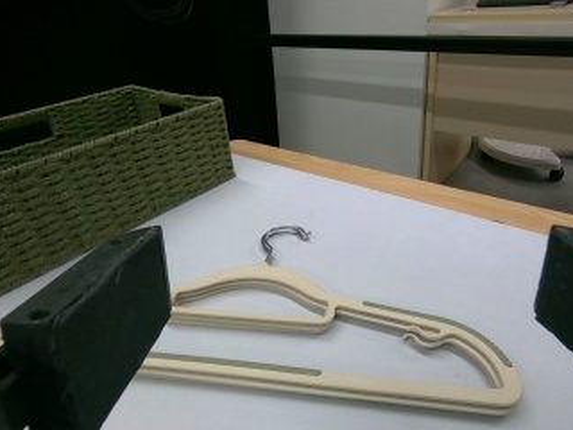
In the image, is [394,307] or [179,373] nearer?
[179,373]

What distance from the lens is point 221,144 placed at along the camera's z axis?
22.74 inches

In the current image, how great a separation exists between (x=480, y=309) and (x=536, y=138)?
1.250m

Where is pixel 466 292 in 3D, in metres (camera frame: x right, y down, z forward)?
(0.163, 0.071, 0.341)

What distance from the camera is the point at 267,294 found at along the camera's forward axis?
37.5cm

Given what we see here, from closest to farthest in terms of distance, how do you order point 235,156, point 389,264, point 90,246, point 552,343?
point 552,343 < point 389,264 < point 90,246 < point 235,156

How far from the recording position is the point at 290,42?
1353 mm

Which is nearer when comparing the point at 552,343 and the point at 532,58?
the point at 552,343

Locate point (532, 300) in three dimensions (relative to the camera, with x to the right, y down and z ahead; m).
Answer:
(0.214, 0.074, 0.321)

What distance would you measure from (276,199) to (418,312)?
0.877 feet

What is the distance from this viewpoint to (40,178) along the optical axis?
42.0 cm

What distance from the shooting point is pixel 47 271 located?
1.475ft

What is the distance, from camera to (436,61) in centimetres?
139.8

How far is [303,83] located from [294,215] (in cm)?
138.4

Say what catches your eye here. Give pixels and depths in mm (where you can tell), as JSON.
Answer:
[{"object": "basket", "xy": [97, 169], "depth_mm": 460}, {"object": "hanger", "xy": [332, 382]}]

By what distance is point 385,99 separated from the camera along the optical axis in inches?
60.92

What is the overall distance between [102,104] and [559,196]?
171.5 centimetres

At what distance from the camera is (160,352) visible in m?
0.329
